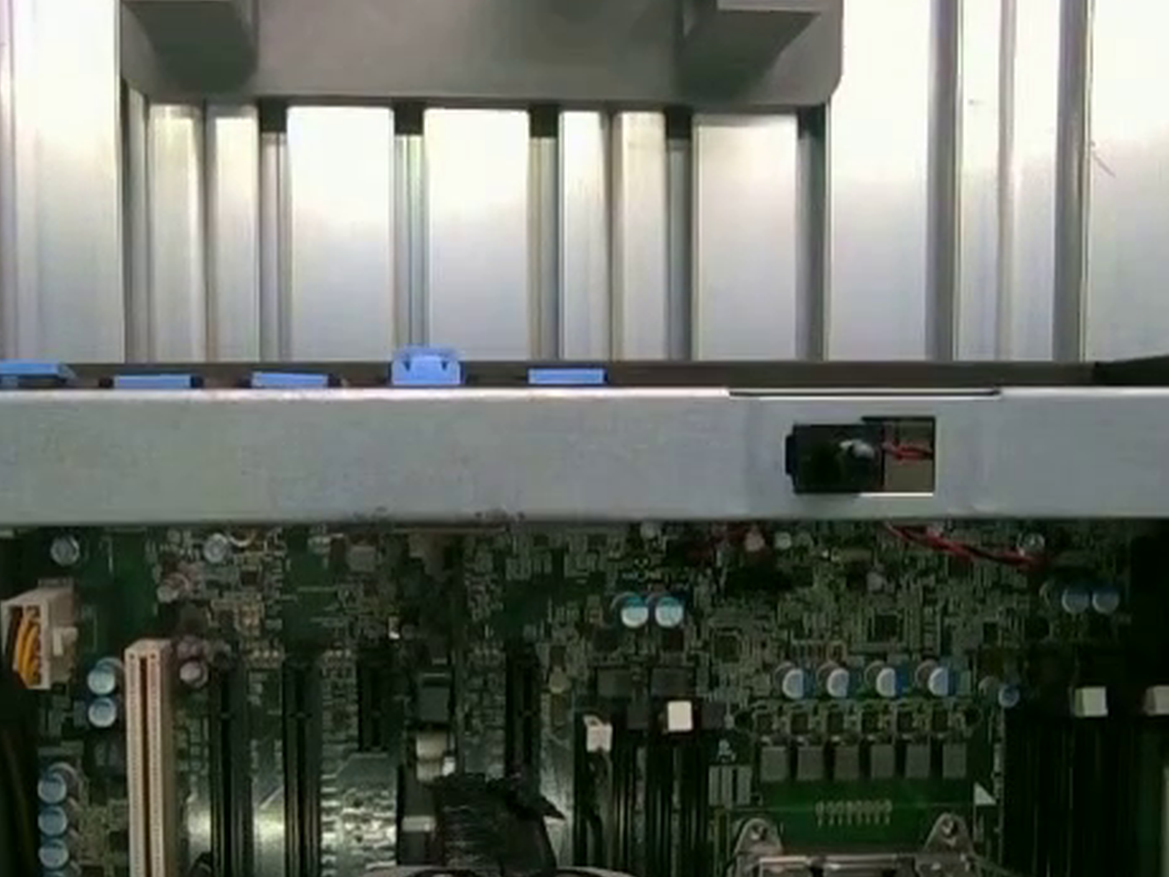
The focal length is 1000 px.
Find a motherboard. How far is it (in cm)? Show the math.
Location: (712, 702)
Endpoints: (39, 747), (1002, 747)
Size in pixels = 1002 - 39 = 963 px
Actual size ~ 27.3 cm
Distance = focal length * actual size / size in pixels = 1000 * 27.3 / 963 = 28.3 cm
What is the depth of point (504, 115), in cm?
29.4
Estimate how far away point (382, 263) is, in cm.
29.5
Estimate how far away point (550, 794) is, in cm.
28.0
